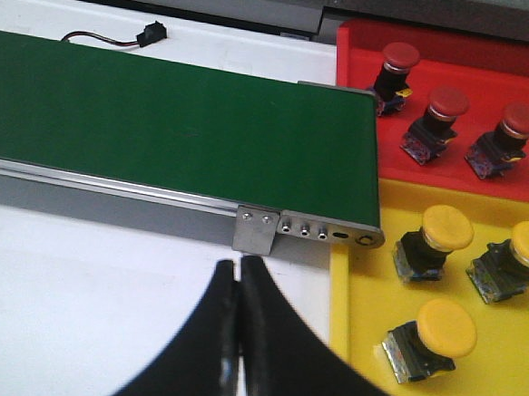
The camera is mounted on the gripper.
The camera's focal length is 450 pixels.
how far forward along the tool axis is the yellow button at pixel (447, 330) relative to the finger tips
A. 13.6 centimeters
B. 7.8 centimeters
A. 13.6 centimeters
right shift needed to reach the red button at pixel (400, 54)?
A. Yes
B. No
A. Yes
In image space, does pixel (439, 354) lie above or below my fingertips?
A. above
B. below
B. below
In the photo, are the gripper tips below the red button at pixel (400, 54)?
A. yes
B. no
A. yes
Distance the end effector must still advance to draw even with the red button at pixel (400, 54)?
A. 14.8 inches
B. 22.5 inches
A. 14.8 inches
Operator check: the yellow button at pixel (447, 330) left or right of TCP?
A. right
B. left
A. right
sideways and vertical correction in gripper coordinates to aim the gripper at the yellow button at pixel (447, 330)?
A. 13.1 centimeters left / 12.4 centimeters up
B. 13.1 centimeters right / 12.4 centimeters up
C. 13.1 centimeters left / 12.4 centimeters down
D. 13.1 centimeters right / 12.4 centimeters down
D. 13.1 centimeters right / 12.4 centimeters down
